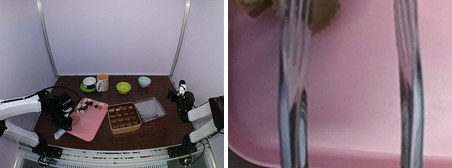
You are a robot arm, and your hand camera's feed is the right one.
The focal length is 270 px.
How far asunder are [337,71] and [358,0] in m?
0.039

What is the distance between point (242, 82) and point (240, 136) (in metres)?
0.031

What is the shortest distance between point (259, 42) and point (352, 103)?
0.060 m

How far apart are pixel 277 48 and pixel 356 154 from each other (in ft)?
0.244

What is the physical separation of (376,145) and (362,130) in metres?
0.012

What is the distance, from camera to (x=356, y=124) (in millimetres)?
149

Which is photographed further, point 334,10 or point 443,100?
point 443,100

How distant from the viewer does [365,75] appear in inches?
5.62

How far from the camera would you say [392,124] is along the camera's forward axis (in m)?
0.149

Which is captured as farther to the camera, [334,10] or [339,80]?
[339,80]

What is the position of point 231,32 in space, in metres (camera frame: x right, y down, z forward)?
(-0.058, -0.028, 0.136)

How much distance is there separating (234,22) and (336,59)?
58mm

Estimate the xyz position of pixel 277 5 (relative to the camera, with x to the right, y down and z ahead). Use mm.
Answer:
(-29, -37, 120)

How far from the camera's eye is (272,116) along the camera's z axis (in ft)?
0.486

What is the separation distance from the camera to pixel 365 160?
0.493 ft

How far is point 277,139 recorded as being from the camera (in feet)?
0.497

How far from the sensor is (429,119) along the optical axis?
148 millimetres

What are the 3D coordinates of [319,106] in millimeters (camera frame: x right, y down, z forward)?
(-11, 12, 147)

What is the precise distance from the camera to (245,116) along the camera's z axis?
0.487ft

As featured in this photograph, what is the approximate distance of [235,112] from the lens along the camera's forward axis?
14.7 centimetres
